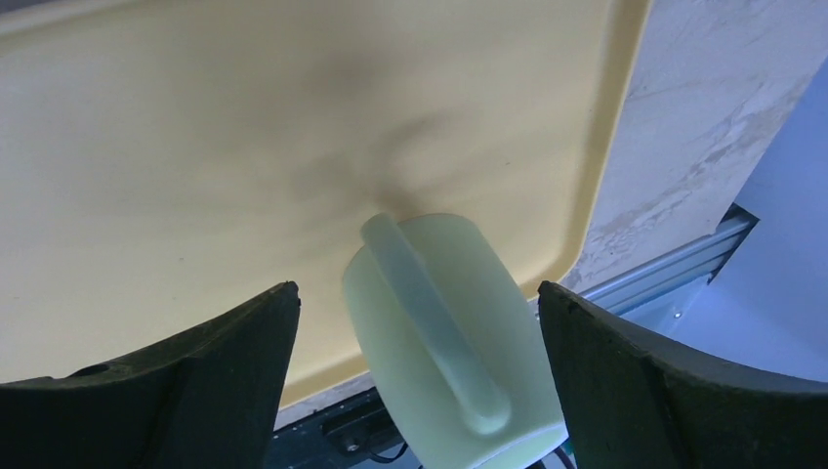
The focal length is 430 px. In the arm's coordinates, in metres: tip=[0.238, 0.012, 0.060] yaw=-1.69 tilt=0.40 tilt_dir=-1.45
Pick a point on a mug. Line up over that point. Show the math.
Mug: pixel (446, 327)
Going straight down, the gripper lands at: (416, 315)
Offset right in the picture ~ 0.008 m
Offset up in the picture ~ -0.003 m
Picture right, in the arm's axes = (cos(yaw), sin(yaw)) = (cos(-1.69), sin(-1.69)) = (-0.119, -0.993)
Picture up, in the arm's axes = (-sin(yaw), cos(yaw)) = (0.993, -0.119)
Move = offset right * picture right + offset up * picture up = 0.008 * (-0.119, -0.993) + (-0.003) * (0.993, -0.119) = (-0.004, -0.008) m
Target = tip + move = (0.238, 0.012) + (-0.004, -0.008) = (0.234, 0.004) m
Distance to move = sqrt((-0.004)**2 + (-0.008)**2) = 0.009 m
Lined up before the move (within 0.02 m)? 0.009 < 0.02, so yes
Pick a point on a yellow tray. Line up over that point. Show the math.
Yellow tray: pixel (220, 124)
Going straight down, the gripper lands at: (416, 315)
Offset right in the picture ~ -0.046 m
Offset up in the picture ~ 0.057 m
Picture right, in the arm's axes = (cos(yaw), sin(yaw)) = (cos(-1.69), sin(-1.69)) = (-0.119, -0.993)
Picture up, in the arm's axes = (-sin(yaw), cos(yaw)) = (0.993, -0.119)
Move = offset right * picture right + offset up * picture up = -0.046 * (-0.119, -0.993) + 0.057 * (0.993, -0.119) = (0.062, 0.039) m
Target = tip + move = (0.238, 0.012) + (0.062, 0.039) = (0.300, 0.051) m
Distance to move = sqrt(0.062**2 + 0.039**2) = 0.073 m
Lined up before the move (within 0.02 m)? 0.073 >= 0.02, so no
